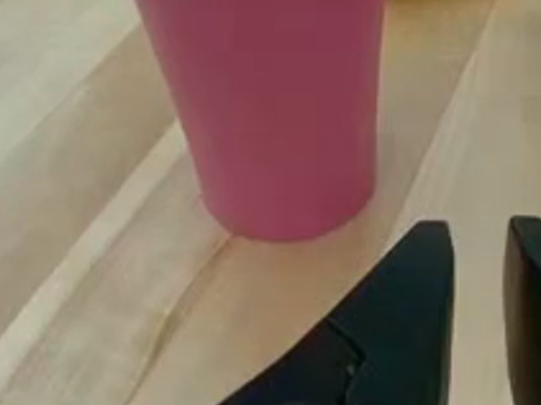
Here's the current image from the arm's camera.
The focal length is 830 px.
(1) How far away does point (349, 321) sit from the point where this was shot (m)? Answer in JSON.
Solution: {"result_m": 0.076}
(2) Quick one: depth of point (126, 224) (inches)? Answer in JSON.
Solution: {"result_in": 11.3}
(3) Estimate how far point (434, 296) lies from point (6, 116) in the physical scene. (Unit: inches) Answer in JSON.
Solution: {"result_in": 11.0}
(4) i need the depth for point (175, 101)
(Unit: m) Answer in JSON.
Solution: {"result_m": 0.248}
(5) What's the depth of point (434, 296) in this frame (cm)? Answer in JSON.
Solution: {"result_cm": 8.0}
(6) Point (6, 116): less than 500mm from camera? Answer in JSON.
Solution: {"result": true}
